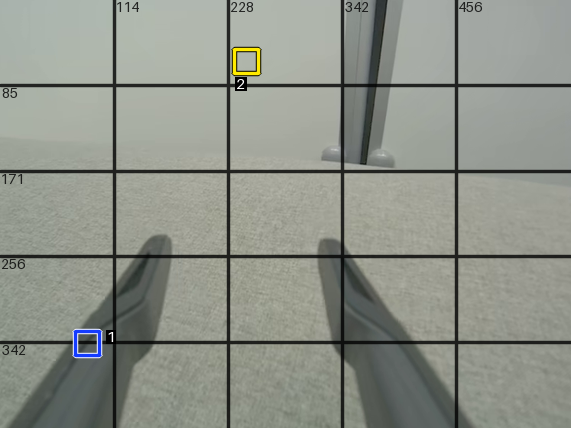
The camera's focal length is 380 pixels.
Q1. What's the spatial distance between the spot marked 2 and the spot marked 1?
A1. 545 mm.

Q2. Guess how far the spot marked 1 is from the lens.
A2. 68 mm.

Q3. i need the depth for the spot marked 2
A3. 551 mm.

